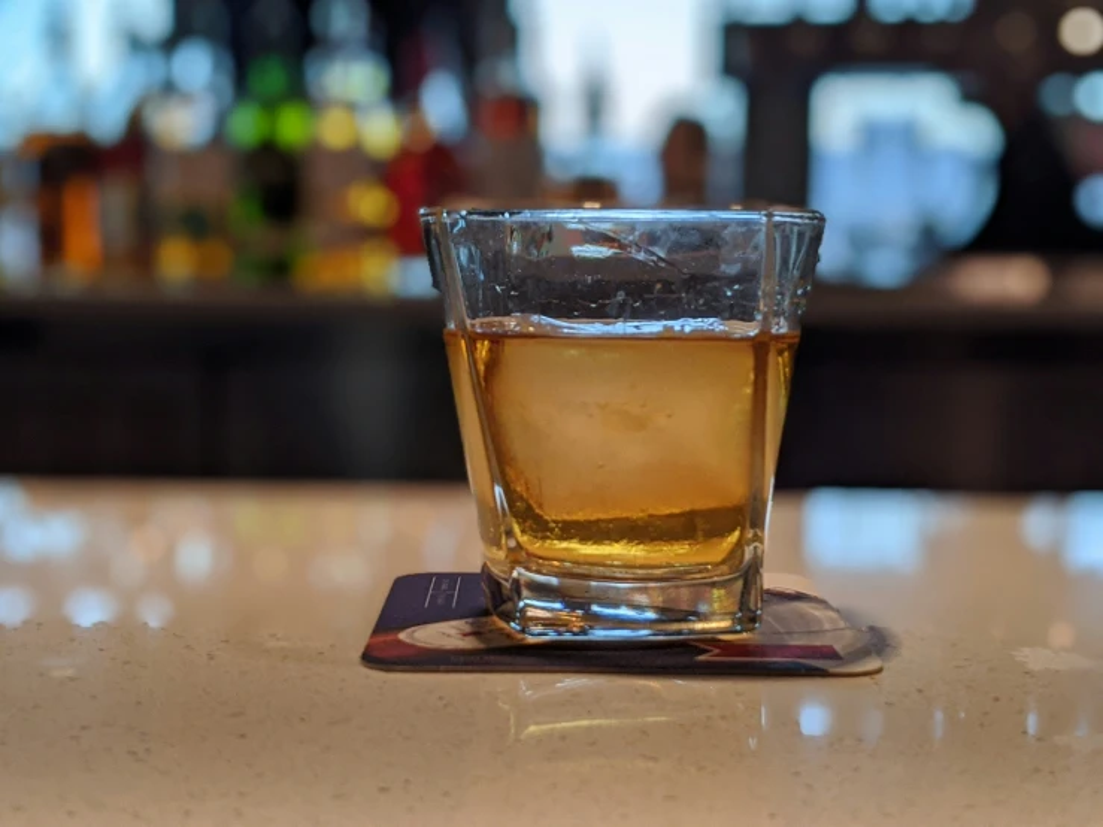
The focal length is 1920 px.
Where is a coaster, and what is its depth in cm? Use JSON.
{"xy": [491, 645], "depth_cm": 40.4}
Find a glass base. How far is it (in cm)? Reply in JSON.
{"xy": [626, 605], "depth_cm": 41.0}
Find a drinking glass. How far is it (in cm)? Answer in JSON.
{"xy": [621, 405], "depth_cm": 41.2}
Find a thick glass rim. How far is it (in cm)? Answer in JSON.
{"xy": [627, 214], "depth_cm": 40.4}
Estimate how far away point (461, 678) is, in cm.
38.6
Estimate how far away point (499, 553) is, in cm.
42.8
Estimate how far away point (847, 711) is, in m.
0.37
